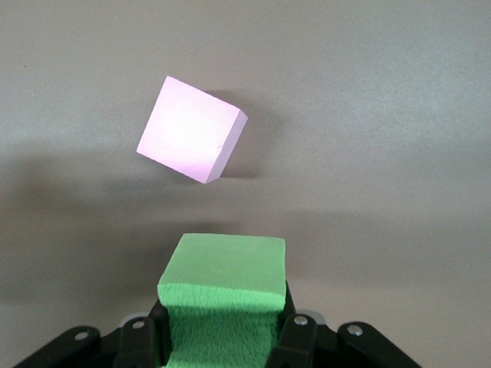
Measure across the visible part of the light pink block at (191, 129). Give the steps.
Physical span: about 5.9 cm
Edge pixels: (173, 169), (208, 95)
Span in the image = sqrt((208 - 173)^2 + (169 - 95)^2) = 82 px
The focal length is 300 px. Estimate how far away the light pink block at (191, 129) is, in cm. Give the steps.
Distance from the camera = focal length * physical span / span in the image = 300 * 5.9 / 82 = 21.6 cm
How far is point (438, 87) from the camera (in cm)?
24.7
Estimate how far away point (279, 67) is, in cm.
25.9
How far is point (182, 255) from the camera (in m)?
0.148
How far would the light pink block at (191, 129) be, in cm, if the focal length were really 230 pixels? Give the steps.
Distance from the camera = focal length * physical span / span in the image = 230 * 5.9 / 82 = 16.5 cm
